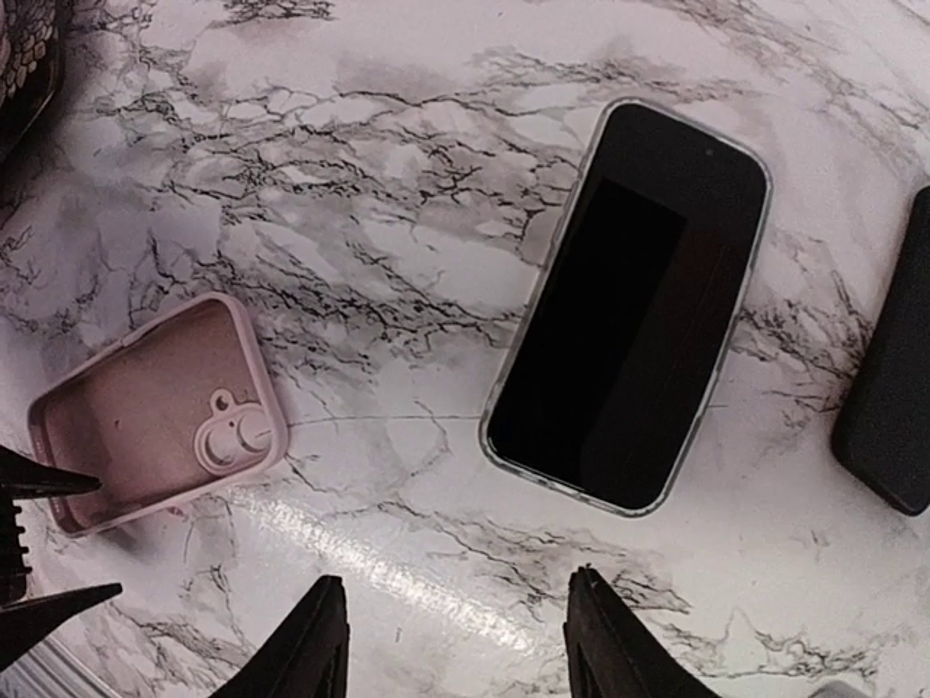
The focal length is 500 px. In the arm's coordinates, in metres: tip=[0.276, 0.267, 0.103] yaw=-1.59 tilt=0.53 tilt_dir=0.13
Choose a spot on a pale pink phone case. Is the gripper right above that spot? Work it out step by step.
Pale pink phone case: pixel (169, 415)
Where the gripper would land: (477, 499)
Error right in the picture: about -0.136 m
Error up in the picture: about 0.030 m
Picture right, in the arm's axes = (cos(yaw), sin(yaw)) = (cos(-1.59), sin(-1.59)) = (-0.019, -1.000)
Picture up, in the arm's axes = (-sin(yaw), cos(yaw)) = (1.000, -0.019)
Move = error right * picture right + error up * picture up = -0.136 * (-0.019, -1.000) + 0.030 * (1.000, -0.019) = (0.033, 0.135) m
Goal = tip + move = (0.276, 0.267) + (0.033, 0.135) = (0.309, 0.402) m
Length of the move = sqrt(0.033^2 + 0.135^2) = 0.139 m
Lined up (within 0.02 m)? 0.139 >= 0.02, so no
